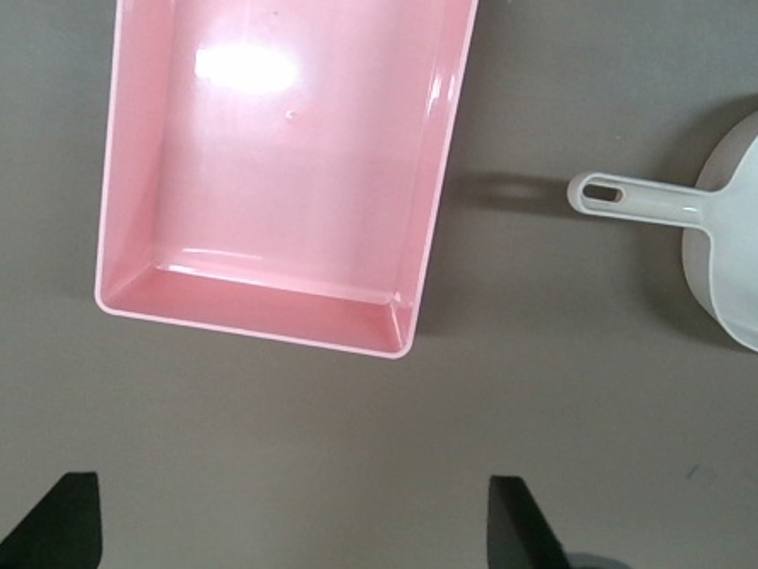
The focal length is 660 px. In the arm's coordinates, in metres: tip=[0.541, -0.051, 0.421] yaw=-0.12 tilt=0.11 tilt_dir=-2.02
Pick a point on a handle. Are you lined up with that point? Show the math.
Handle: at (649, 198)
Where the gripper would land: (341, 243)
Error right in the image ≈ 0.235 m
Error up in the image ≈ 0.041 m
Image right, in the arm's axes = (cos(yaw), sin(yaw)) = (cos(-0.12), sin(-0.12)) = (0.993, -0.120)
Image up, in the arm's axes = (-sin(yaw), cos(yaw)) = (0.120, 0.993)
Move = error right * image right + error up * image up = 0.235 * (0.993, -0.120) + 0.041 * (0.120, 0.993) = (0.238, 0.013) m
Goal = tip + move = (0.541, -0.051) + (0.238, 0.013) = (0.779, -0.038) m
Distance to move = sqrt(0.238^2 + 0.013^2) = 0.238 m
Lined up (within 0.02 m)? 0.238 >= 0.02, so no
